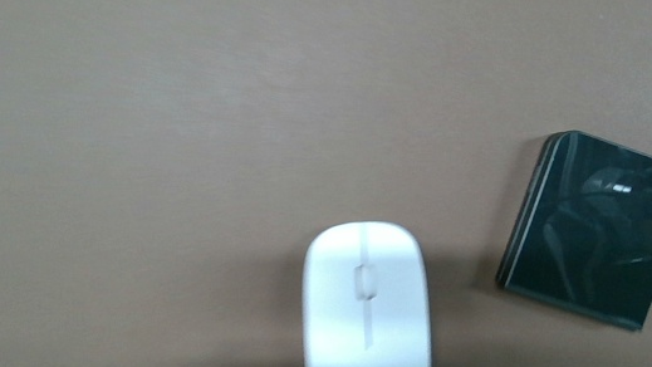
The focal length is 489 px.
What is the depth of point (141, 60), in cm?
23.6
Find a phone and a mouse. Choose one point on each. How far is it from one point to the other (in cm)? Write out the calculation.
Phone: pixel (599, 230), depth ≈ 23.3 cm
Mouse: pixel (365, 329), depth ≈ 23.4 cm
Gap in the image plane ≈ 12.3 cm
Depth gap = 23.4 - 23.3 = 0.1 cm
Distance = √(gap in the image plane² + depth gap²) = √(12.3² + 0.1²) = 12.3 cm
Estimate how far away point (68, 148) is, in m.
0.239
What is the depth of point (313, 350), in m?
0.235
